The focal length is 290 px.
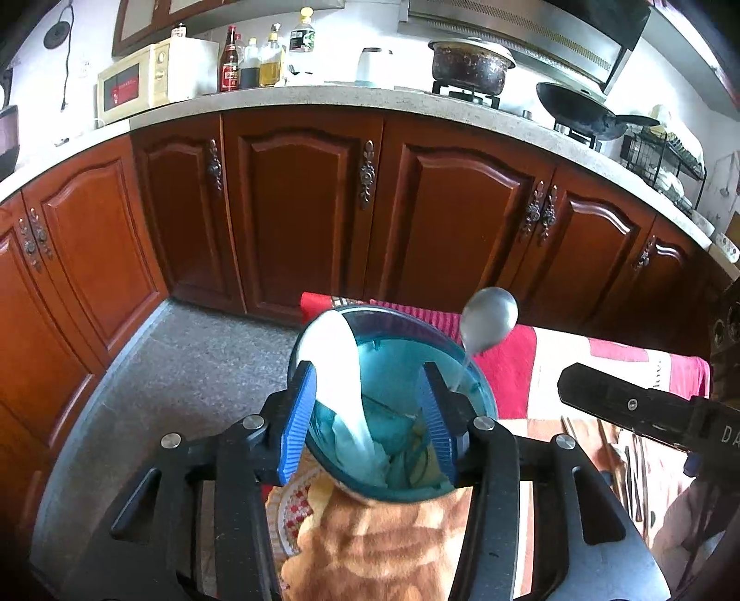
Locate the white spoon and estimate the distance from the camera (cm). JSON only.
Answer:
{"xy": [338, 365], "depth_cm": 15.8}

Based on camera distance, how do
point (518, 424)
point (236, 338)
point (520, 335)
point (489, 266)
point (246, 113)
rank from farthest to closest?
point (236, 338) → point (489, 266) → point (246, 113) → point (520, 335) → point (518, 424)

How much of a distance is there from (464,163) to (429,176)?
0.084 meters

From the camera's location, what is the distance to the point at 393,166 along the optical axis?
1.882 feet

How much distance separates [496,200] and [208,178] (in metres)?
0.739

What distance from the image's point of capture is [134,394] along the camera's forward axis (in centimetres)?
70.0

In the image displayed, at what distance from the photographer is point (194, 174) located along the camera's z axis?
0.633 meters

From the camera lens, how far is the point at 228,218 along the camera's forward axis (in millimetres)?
716

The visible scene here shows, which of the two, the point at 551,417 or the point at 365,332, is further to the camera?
the point at 551,417

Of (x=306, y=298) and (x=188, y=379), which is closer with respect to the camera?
(x=306, y=298)

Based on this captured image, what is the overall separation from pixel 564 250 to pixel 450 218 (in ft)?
1.090

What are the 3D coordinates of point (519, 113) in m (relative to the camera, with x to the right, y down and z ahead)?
(0.608, -0.751, 0.827)

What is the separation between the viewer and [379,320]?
7.44 inches

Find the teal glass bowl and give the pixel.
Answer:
(480, 398)

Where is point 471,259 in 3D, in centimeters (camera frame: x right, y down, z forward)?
(26.8, -10.8, 68.9)

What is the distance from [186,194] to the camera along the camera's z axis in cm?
67.9

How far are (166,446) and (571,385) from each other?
15.3cm

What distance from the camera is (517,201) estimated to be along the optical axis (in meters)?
0.568

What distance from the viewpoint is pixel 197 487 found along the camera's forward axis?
0.058 m

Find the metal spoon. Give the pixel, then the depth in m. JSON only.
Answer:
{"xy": [490, 319], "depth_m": 0.173}
